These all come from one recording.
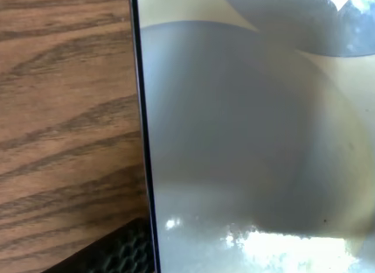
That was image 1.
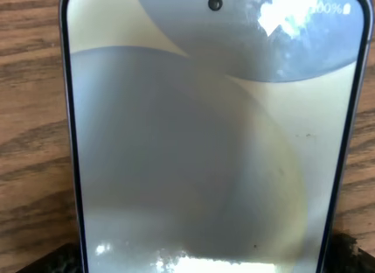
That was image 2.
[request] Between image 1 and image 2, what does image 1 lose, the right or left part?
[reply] right
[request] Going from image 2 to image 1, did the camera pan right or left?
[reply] left
